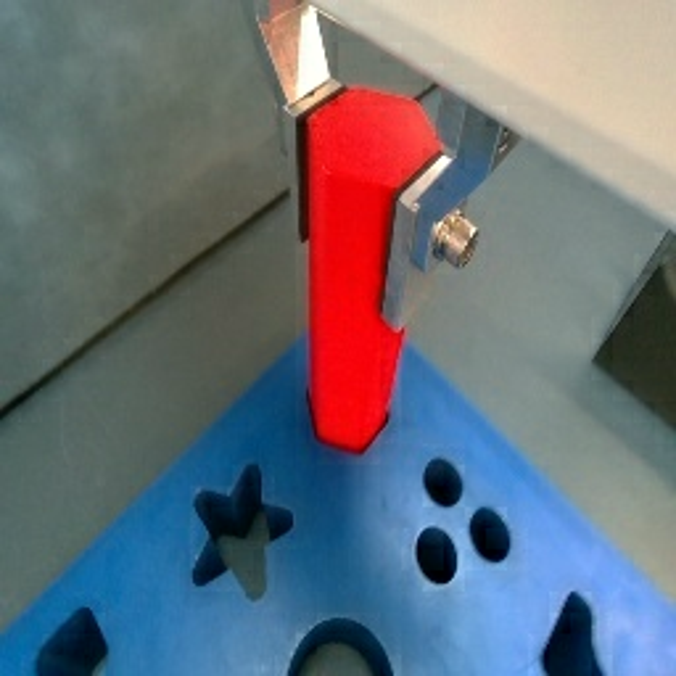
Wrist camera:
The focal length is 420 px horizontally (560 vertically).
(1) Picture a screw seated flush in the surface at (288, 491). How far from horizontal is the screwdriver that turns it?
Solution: approximately 89°
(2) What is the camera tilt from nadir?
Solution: approximately 38°
